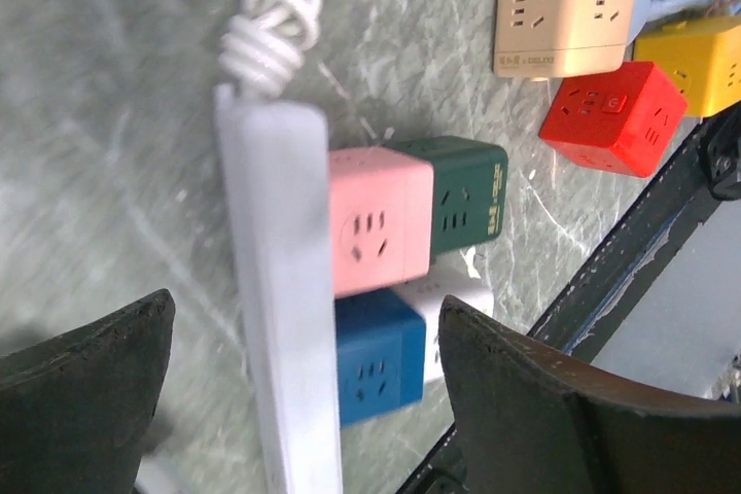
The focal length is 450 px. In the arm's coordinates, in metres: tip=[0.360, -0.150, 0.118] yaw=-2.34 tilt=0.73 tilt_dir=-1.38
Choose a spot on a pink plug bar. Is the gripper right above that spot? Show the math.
Pink plug bar: at (381, 179)
Spot straight below the gripper: (275, 274)
Error right in the image ≈ 0.056 m
Error up in the image ≈ 0.031 m
Image right, in the arm's axes = (cos(yaw), sin(yaw)) = (cos(-2.34), sin(-2.34)) = (-0.696, -0.718)
Image up, in the arm's axes = (-sin(yaw), cos(yaw)) = (0.718, -0.696)
Move = error right × image right + error up × image up = 0.056 × (-0.696, -0.718) + 0.031 × (0.718, -0.696) = (-0.017, -0.062) m
New position = tip + move = (0.360, -0.150) + (-0.017, -0.062) = (0.343, -0.212) m
Distance to move = √((-0.017)² + (-0.062)²) = 0.064 m
Lined up (within 0.02 m)? 0.064 ≥ 0.02, so no
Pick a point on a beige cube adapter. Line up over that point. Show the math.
Beige cube adapter: at (560, 36)
Spot straight below the gripper: (275, 274)
Error right in the image ≈ 0.178 m
Error up in the image ≈ 0.101 m
Image right, in the arm's axes = (cos(yaw), sin(yaw)) = (cos(-2.34), sin(-2.34)) = (-0.696, -0.718)
Image up, in the arm's axes = (-sin(yaw), cos(yaw)) = (0.718, -0.696)
Move = error right × image right + error up × image up = 0.178 × (-0.696, -0.718) + 0.101 × (0.718, -0.696) = (-0.051, -0.198) m
New position = tip + move = (0.360, -0.150) + (-0.051, -0.198) = (0.309, -0.348) m
Distance to move = √((-0.051)² + (-0.198)²) = 0.204 m
Lined up to begin with (within 0.02 m)? 0.204 ≥ 0.02, so no
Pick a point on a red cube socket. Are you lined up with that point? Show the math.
Red cube socket: at (618, 110)
Spot straight below the gripper: (275, 274)
Error right in the image ≈ 0.248 m
Error up in the image ≈ 0.063 m
Image right, in the arm's axes = (cos(yaw), sin(yaw)) = (cos(-2.34), sin(-2.34)) = (-0.696, -0.718)
Image up, in the arm's axes = (-sin(yaw), cos(yaw)) = (0.718, -0.696)
Move = error right × image right + error up × image up = 0.248 × (-0.696, -0.718) + 0.063 × (0.718, -0.696) = (-0.127, -0.222) m
New position = tip + move = (0.360, -0.150) + (-0.127, -0.222) = (0.233, -0.372) m
Distance to move = √((-0.127)² + (-0.222)²) = 0.256 m
Lined up (within 0.02 m)? 0.256 ≥ 0.02, so no
